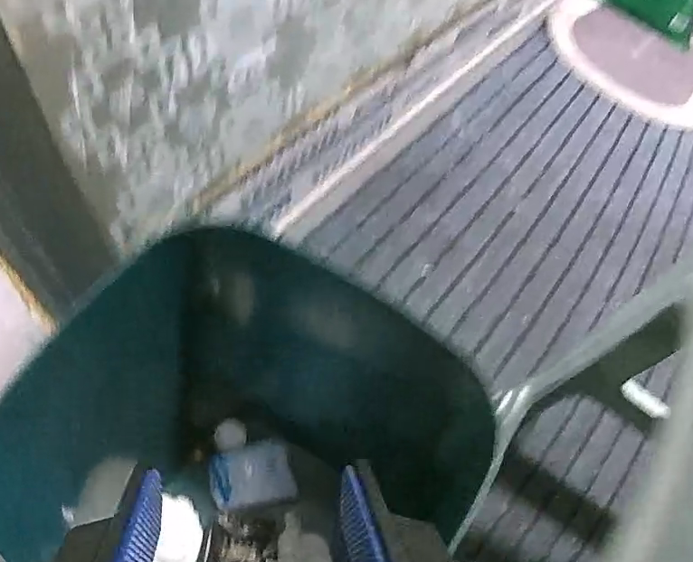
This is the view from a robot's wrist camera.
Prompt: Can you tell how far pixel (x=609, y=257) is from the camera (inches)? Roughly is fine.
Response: 27 inches

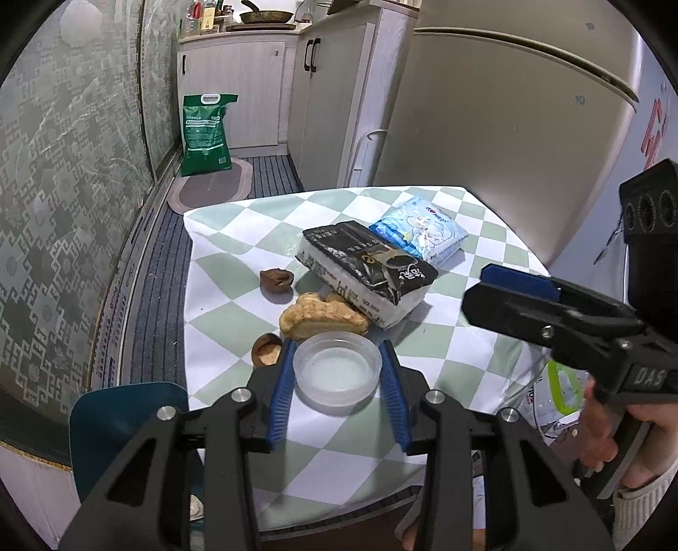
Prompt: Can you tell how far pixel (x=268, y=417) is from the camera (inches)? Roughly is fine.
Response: 3 inches

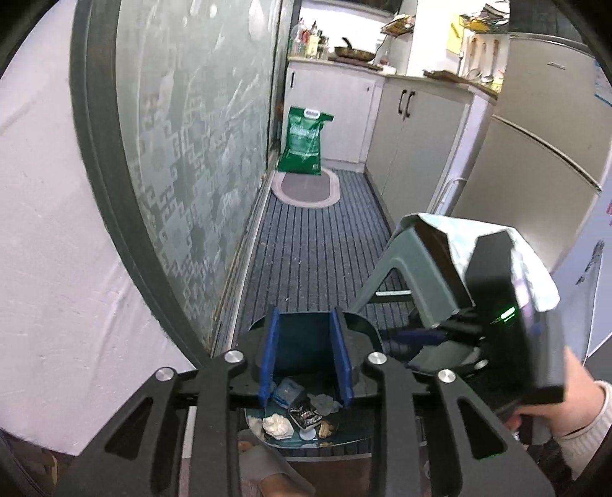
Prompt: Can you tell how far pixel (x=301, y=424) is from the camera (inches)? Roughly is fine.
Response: 17 inches

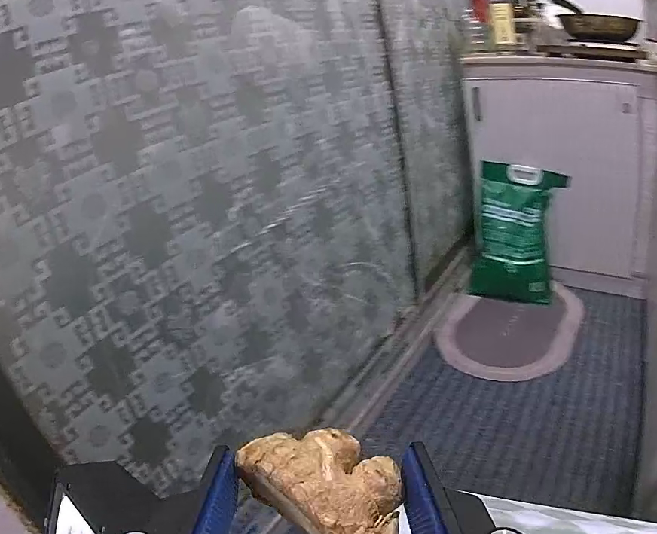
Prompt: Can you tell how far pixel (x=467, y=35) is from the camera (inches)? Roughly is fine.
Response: 50 inches

